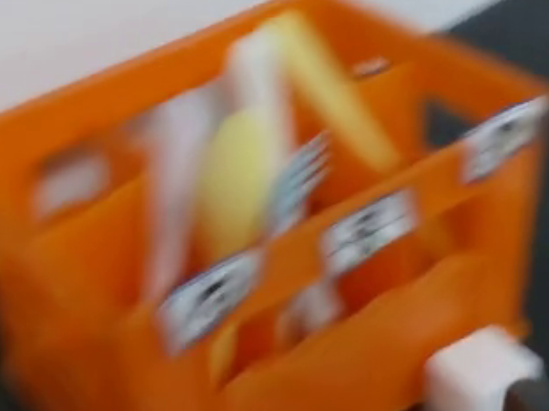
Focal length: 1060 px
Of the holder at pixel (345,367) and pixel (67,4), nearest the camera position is the holder at pixel (345,367).
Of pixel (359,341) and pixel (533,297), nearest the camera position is pixel (359,341).
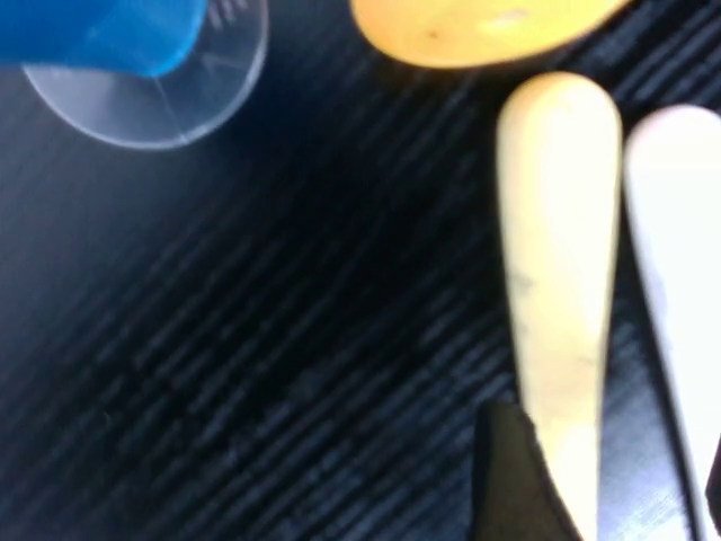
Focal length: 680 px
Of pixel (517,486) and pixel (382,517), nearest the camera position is pixel (517,486).
